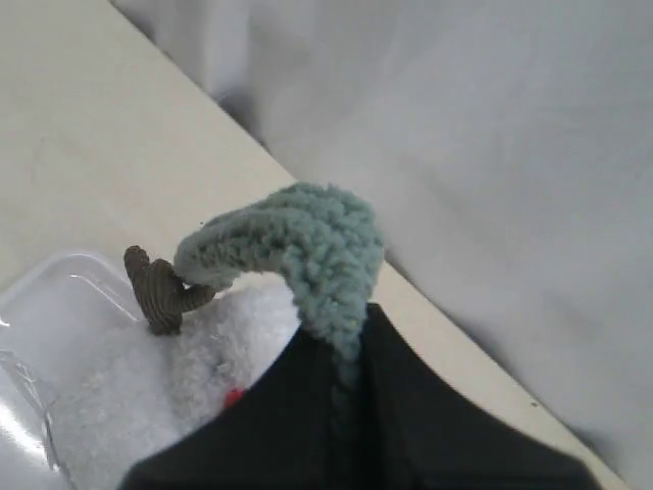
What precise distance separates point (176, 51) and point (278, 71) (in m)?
0.112

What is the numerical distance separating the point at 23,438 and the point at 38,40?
0.327 m

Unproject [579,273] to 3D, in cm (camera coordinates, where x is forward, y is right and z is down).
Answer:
(44.8, 22.4, 4.3)

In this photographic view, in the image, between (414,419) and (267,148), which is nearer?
(414,419)

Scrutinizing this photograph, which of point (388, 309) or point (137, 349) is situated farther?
point (388, 309)

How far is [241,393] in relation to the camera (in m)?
0.241

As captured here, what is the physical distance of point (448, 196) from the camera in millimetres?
460

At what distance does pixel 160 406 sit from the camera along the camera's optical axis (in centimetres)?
26.2

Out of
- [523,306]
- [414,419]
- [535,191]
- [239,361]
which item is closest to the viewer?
[414,419]

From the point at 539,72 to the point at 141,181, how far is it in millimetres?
329

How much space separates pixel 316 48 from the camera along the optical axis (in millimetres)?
418

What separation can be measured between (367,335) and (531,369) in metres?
0.538

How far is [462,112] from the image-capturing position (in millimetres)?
394

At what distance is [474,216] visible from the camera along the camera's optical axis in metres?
0.462

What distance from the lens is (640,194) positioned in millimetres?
372

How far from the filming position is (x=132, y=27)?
1.644 ft

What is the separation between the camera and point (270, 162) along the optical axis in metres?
0.523

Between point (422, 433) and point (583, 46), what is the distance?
13.02 inches

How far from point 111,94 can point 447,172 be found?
0.311m

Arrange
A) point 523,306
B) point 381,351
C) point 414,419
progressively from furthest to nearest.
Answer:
point 523,306, point 381,351, point 414,419

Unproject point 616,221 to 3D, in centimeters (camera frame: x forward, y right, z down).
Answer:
(39.6, 22.7, -0.3)

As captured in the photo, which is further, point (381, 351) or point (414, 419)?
point (381, 351)

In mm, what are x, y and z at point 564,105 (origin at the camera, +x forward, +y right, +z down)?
(353, 167, -83)
